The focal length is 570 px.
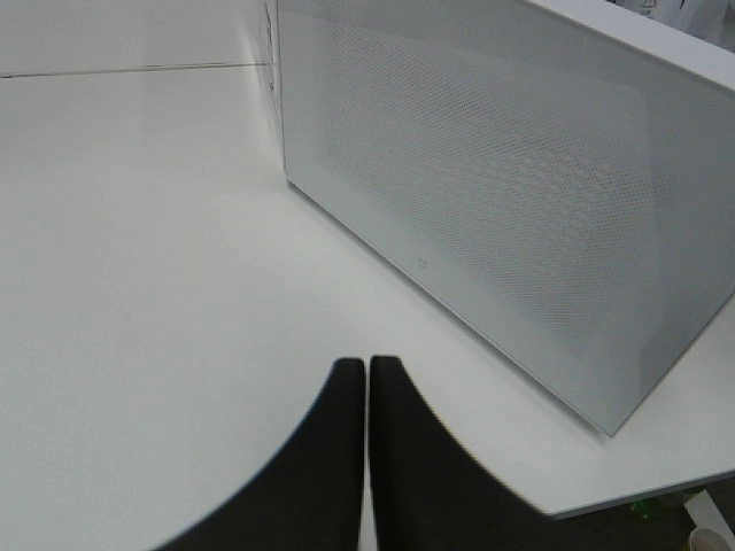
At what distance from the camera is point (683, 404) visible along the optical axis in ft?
1.32

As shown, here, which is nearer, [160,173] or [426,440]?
[426,440]

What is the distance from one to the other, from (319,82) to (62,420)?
29.0 centimetres

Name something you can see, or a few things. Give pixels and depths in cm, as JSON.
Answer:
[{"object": "door", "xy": [494, 195], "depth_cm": 33.6}, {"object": "tabletop", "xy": [139, 254], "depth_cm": 46.6}]

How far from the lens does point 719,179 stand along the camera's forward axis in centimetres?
23.3

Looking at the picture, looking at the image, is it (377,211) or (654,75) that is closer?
(654,75)

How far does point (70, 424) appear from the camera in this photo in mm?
366

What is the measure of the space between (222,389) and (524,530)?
35.3cm

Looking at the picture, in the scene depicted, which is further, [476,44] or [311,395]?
[311,395]

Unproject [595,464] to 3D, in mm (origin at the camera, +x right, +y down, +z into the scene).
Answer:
(148, 138, 369)

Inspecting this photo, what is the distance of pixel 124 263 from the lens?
459 mm

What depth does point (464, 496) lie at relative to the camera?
0.225ft

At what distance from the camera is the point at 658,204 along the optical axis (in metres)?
0.26

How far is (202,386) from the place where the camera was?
389mm

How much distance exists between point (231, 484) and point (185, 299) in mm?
151

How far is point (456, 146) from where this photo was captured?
0.34 metres

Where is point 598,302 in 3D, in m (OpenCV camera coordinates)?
(0.128, 0.029, 0.313)

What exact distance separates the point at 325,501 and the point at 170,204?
0.47 metres
